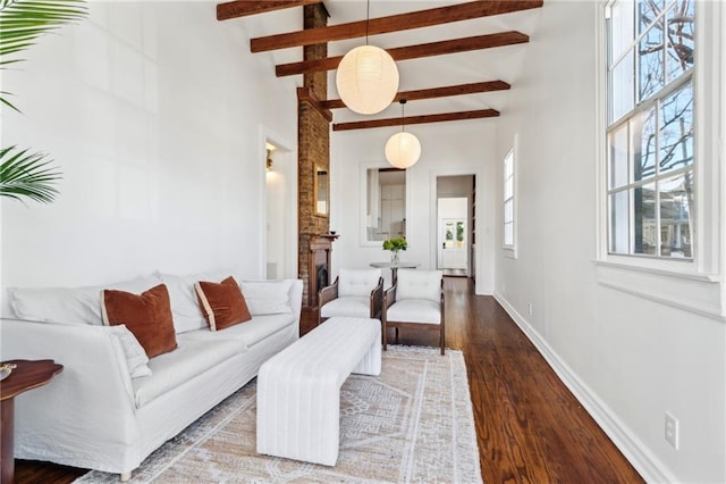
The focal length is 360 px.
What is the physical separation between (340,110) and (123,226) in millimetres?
5565

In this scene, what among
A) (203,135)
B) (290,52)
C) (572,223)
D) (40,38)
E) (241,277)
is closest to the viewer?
(40,38)

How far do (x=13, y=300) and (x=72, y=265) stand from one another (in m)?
0.44

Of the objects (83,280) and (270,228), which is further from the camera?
(270,228)

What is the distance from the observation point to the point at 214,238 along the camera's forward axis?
11.6 ft

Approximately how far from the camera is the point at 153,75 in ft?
9.00

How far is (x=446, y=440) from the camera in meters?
1.86

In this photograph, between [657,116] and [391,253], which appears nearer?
[657,116]

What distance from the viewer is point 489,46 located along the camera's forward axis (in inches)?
156

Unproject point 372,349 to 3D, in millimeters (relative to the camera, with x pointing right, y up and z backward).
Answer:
(73, -816, -2705)

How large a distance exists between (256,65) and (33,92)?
2.68m

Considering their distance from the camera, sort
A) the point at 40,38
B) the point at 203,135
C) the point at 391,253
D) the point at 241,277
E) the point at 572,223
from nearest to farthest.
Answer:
1. the point at 40,38
2. the point at 572,223
3. the point at 203,135
4. the point at 241,277
5. the point at 391,253

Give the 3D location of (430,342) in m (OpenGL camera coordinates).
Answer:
(0.68, -1.01, -3.59)

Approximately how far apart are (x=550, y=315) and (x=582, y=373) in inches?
31.0

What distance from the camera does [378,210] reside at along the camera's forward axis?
8195mm

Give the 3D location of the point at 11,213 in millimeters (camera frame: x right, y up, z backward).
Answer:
(-1832, 151, -1854)

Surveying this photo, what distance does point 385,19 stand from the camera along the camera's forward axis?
350 cm

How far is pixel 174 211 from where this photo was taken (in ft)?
9.73

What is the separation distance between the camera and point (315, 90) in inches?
225

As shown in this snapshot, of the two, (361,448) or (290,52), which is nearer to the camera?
(361,448)

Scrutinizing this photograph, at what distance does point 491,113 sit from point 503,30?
2.29 metres

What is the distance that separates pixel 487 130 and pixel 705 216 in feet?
20.7

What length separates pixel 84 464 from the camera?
1.59 m
